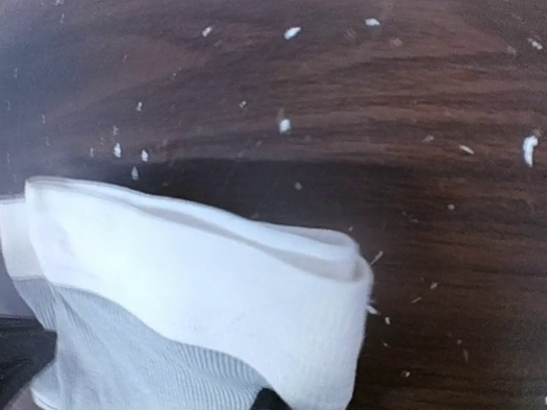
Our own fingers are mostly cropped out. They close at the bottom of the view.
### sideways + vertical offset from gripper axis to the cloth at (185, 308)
Left: 0.031 meters, then up: 0.025 meters

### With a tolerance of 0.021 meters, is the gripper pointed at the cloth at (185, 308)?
No

